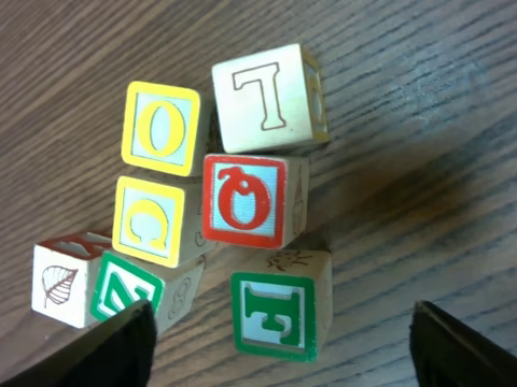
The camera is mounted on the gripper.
Measure how far the pale picture block at pixel (268, 87) is from the gripper's fingertips. Use centimetres. A rough figure will do. Answer: 7 cm
